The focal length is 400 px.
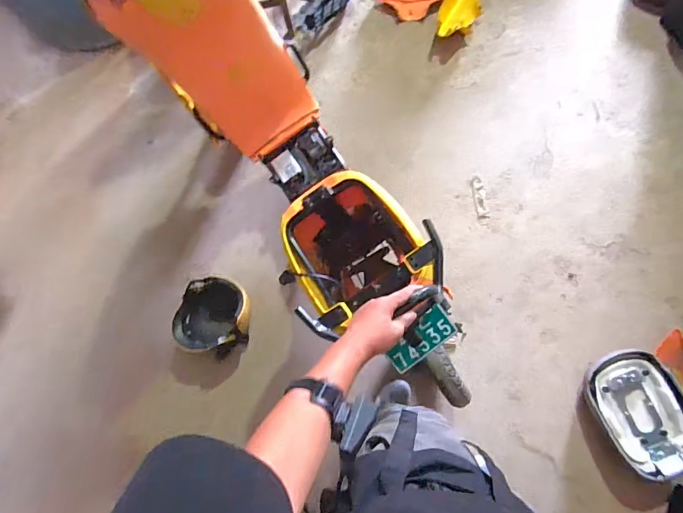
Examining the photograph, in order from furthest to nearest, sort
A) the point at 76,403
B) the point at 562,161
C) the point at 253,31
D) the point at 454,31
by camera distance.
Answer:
1. the point at 76,403
2. the point at 454,31
3. the point at 562,161
4. the point at 253,31

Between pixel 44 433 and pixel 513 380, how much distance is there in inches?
71.67

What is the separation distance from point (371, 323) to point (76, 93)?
1.83 m

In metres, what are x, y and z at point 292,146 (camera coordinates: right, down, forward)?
(-0.153, -0.354, 1.335)

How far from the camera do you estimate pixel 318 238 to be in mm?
1188

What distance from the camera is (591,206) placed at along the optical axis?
139.2 centimetres

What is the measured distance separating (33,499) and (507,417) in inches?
71.24

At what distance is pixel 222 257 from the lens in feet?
5.37

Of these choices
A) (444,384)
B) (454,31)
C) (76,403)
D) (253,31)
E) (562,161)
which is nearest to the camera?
(444,384)

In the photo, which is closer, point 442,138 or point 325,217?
point 325,217

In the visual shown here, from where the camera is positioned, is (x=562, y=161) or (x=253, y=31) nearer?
(x=253, y=31)

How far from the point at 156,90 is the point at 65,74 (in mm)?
442

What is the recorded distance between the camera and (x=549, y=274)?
1376 millimetres

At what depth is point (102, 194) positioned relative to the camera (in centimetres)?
174.7

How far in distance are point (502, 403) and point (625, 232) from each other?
2.464 feet

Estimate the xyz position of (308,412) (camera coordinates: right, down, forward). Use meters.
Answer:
(-0.035, 0.173, 0.447)

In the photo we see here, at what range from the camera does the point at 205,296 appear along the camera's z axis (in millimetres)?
1368

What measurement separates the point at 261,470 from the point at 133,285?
1.60 meters

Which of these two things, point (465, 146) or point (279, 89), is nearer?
point (279, 89)

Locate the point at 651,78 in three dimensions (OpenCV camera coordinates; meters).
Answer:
(1.194, -0.685, 1.453)

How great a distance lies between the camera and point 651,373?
118.0cm

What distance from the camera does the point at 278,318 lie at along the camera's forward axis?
143.5 centimetres

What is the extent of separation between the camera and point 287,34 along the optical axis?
1726 millimetres
